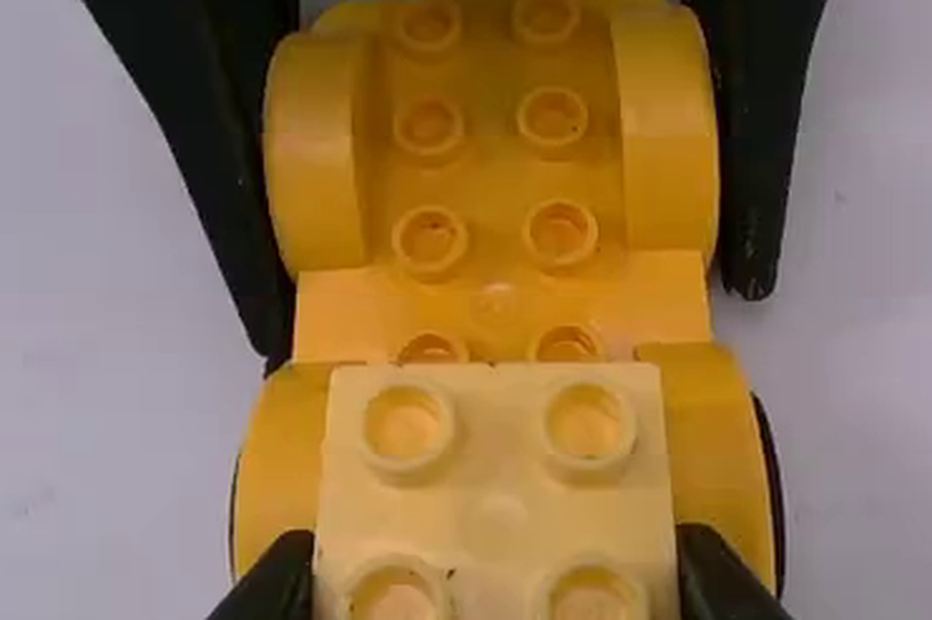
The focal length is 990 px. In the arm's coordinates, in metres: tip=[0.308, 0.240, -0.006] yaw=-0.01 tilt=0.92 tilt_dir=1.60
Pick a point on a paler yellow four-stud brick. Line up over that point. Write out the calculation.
Paler yellow four-stud brick: at (496, 578)
Going straight down, the gripper lands at: (510, 585)
Offset right in the image ≈ -0.001 m
Offset up in the image ≈ 0.000 m
Image right, in the arm's axes = (cos(yaw), sin(yaw)) = (cos(-0.01), sin(-0.01)) = (1.000, -0.010)
Image up, in the arm's axes = (-sin(yaw), cos(yaw)) = (0.010, 1.000)
Move = offset right · image right + offset up · image up = -0.001 · (1.000, -0.010) + 0.000 · (0.010, 1.000) = (-0.001, 0.000) m
Goal = tip + move = (0.308, 0.240) + (-0.001, 0.000) = (0.307, 0.240) m
Distance to move = √((-0.001)² + 0.000²) = 0.001 m
Lined up to begin with (within 0.02 m)? 0.001 < 0.02, so yes
